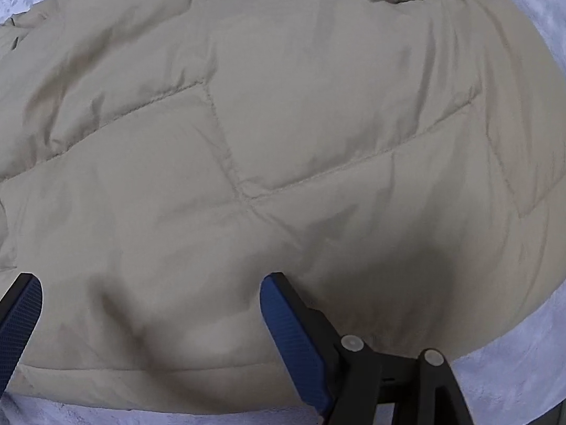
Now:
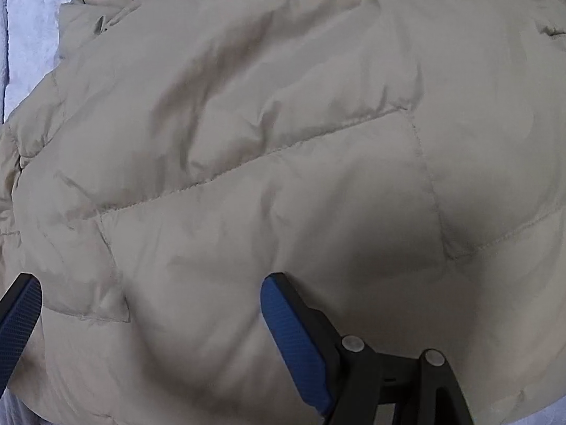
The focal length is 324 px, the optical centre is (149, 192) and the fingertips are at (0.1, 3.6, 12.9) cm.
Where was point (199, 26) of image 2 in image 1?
[64, 43]
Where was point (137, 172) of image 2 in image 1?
[18, 149]
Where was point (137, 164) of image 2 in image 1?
[18, 144]
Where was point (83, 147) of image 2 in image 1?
out of view
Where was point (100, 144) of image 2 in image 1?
out of view
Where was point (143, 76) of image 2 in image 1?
[25, 82]
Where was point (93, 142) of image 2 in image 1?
out of view
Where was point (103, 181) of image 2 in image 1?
out of view
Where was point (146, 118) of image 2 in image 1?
[22, 112]
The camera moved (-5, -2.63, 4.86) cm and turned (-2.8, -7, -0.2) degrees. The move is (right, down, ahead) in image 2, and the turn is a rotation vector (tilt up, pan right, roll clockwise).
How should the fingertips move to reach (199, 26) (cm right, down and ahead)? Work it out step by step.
Match in image 1: (64, 43)
Lens distortion: too large to triangulate
Estimated depth: about 13.0 cm
Right of the camera: about 2.3 cm
Down from the camera: about -7.4 cm
Offset = (right, down, depth) - fingertips = (2.3, -7.4, 13.0) - (0.1, 3.6, 12.9) = (2.2, -11.0, 0.1) cm
Would the fingertips close on that exact spot? no
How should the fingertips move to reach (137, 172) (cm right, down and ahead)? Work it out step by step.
Match in image 1: (18, 149)
Lens distortion: too large to triangulate
Estimated depth: about 13.9 cm
Right of the camera = (x - centre x) * depth / focal length = (137 - 149) * 13.9 / 324 = -0.5 cm
Down from the camera = (y - centre y) * depth / focal length = (172 - 192) * 13.9 / 324 = -0.9 cm
Offset = (right, down, depth) - fingertips = (-0.5, -0.9, 13.9) - (0.1, 3.6, 12.9) = (-0.6, -4.5, 1.0) cm
Would the fingertips close on that exact spot? no
